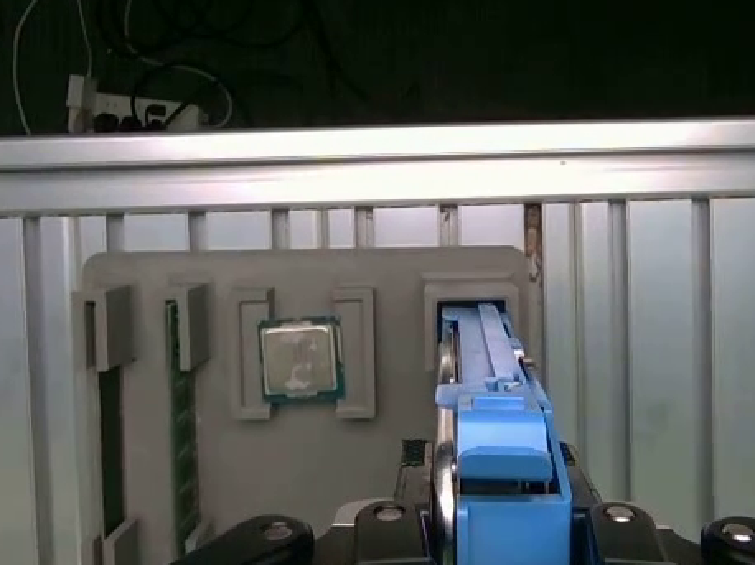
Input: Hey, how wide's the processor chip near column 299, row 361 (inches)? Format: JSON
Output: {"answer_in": 1.4}
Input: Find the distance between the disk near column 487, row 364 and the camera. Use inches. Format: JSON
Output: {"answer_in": 7.1}
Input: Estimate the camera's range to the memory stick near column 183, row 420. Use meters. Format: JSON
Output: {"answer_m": 0.287}
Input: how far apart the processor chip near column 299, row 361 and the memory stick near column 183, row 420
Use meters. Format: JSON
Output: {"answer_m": 0.057}
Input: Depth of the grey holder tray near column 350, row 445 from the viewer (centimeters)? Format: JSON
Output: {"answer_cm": 30.3}
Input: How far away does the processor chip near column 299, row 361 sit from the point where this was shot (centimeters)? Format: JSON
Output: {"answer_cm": 29.0}
